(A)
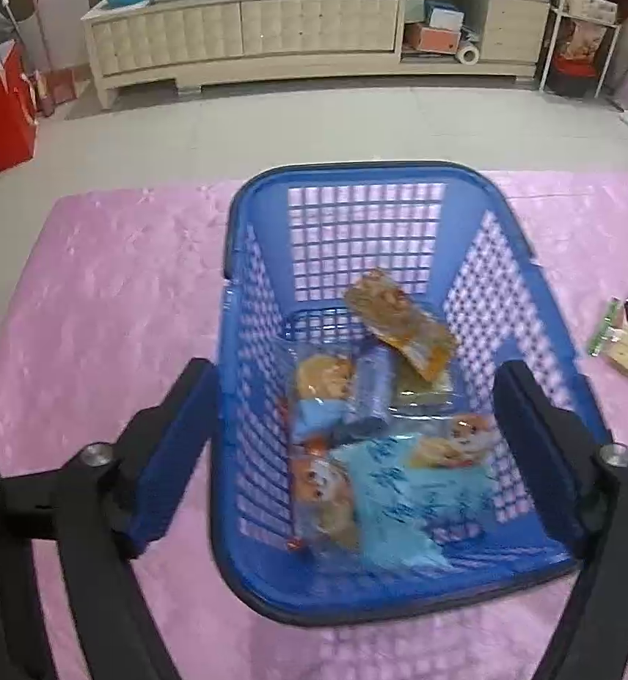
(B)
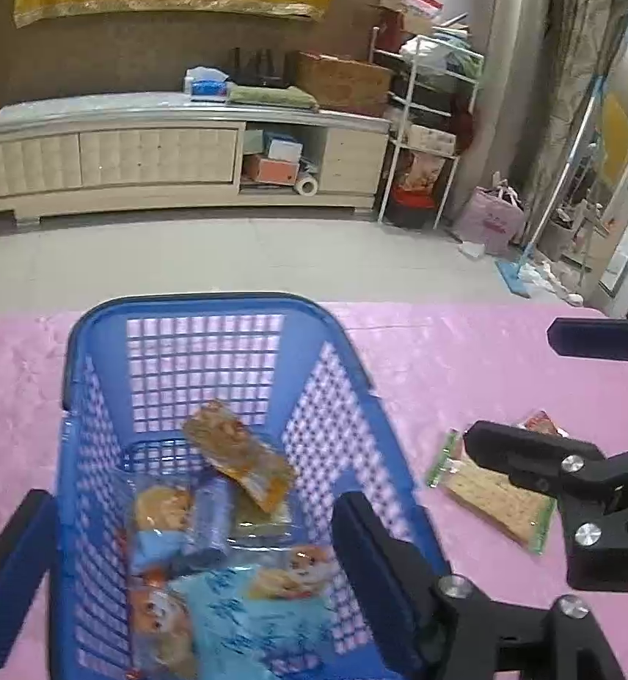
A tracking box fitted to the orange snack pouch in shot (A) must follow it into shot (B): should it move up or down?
down
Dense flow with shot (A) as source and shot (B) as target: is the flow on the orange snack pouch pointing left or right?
left
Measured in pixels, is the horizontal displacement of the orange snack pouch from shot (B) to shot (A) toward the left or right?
right
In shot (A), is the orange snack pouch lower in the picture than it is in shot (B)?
no
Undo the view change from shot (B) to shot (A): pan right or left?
right
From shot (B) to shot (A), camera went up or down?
down
